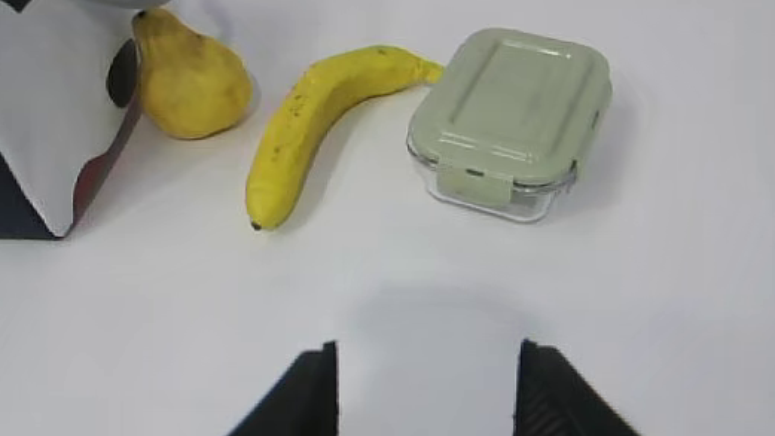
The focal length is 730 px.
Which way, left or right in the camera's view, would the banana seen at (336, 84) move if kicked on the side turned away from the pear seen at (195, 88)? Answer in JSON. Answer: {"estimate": "left"}
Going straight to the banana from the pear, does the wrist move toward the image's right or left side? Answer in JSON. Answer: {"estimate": "right"}
